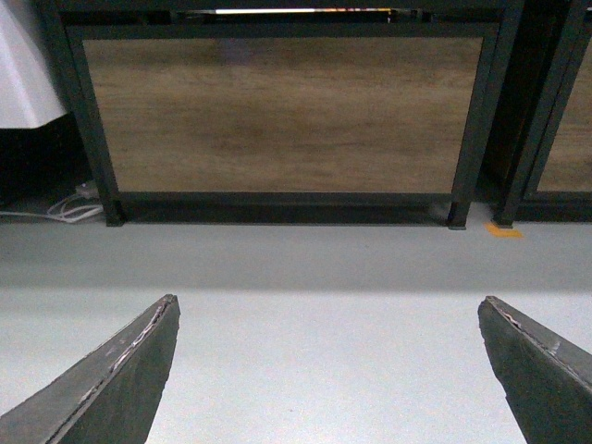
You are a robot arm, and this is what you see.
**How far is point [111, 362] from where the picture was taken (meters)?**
~0.07 m

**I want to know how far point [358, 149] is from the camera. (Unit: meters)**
~0.95 m

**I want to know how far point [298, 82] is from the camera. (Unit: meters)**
~0.87 m

